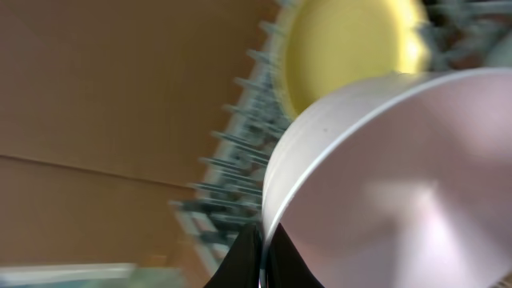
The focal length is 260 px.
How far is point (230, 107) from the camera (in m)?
0.598
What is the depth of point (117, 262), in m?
0.560
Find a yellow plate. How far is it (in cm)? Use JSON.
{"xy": [350, 41], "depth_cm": 28.0}
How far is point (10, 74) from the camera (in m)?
0.380
